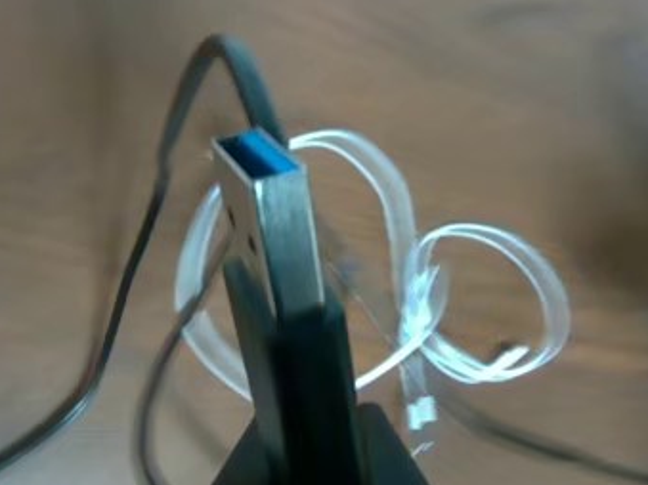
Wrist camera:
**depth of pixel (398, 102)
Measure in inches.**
Estimated at 15.5 in.

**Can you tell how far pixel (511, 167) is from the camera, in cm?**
Pixel (511, 167) sits about 43.5 cm away.

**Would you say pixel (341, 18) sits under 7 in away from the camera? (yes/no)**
No.

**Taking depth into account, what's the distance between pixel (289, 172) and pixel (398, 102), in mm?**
339 mm or so.

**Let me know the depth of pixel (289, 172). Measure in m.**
Estimated at 0.068 m.

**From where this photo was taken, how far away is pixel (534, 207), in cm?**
43.9 cm.

